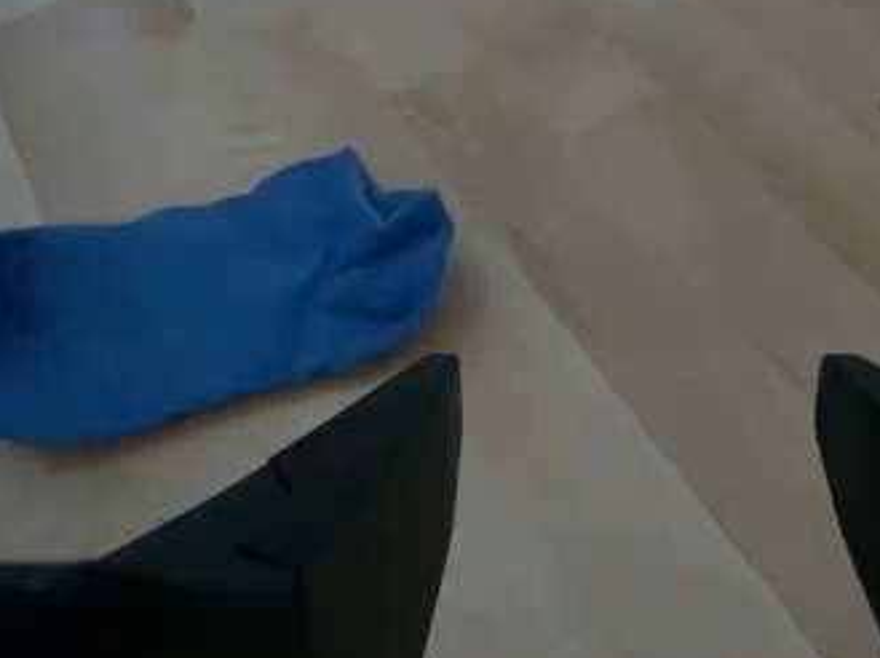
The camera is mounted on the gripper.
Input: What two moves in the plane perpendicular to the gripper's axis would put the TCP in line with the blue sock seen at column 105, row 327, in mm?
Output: 155 millimetres left / 70 millimetres down.
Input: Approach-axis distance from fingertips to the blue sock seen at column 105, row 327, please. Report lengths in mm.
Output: 155 millimetres.
